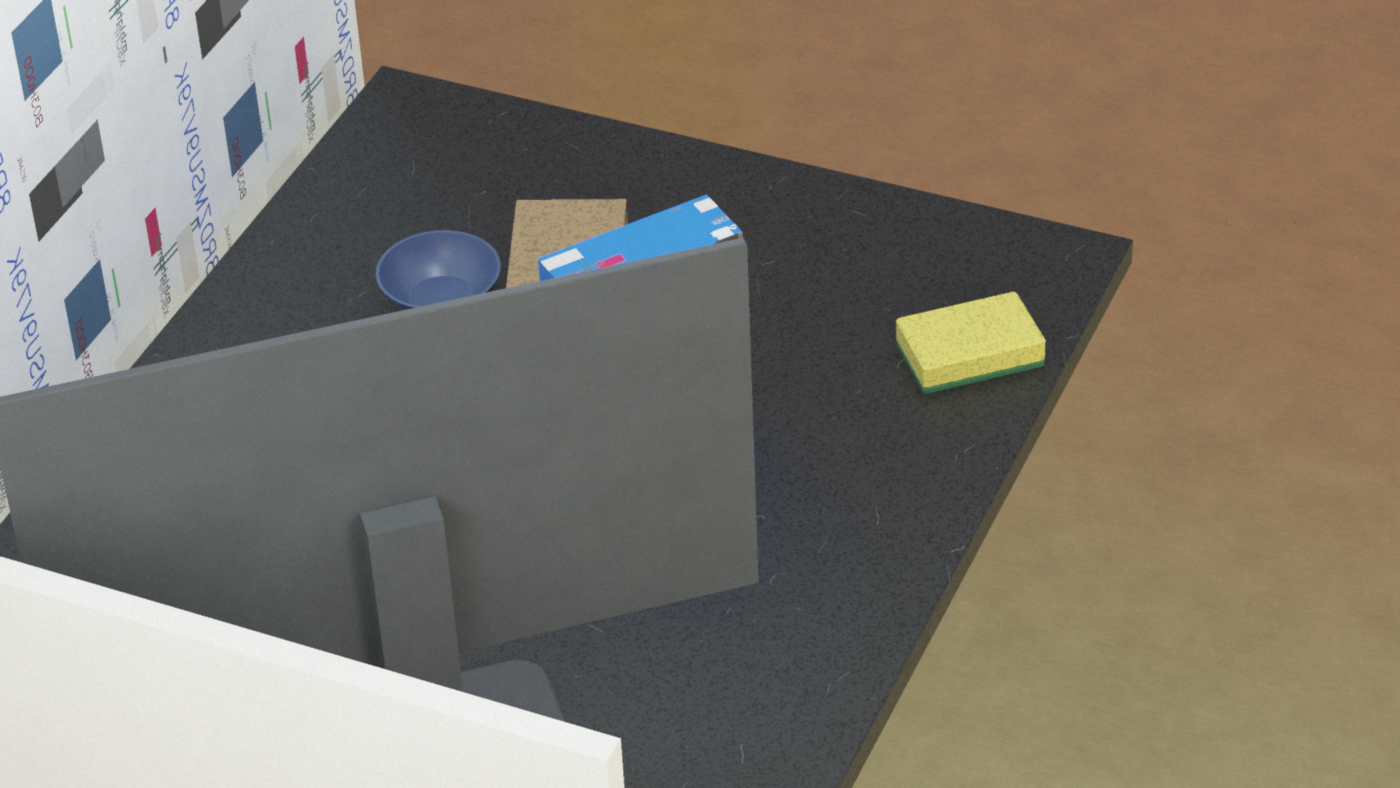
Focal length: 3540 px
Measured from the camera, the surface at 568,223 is 10.3 feet away.
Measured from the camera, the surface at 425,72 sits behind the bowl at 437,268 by 4.4 feet.
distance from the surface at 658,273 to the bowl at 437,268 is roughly 2.4 feet
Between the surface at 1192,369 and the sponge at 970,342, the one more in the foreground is the sponge at 970,342.
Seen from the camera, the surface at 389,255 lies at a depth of 10.3 feet.
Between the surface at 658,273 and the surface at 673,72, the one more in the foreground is the surface at 658,273.
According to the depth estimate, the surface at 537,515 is 8.4 feet from the camera.
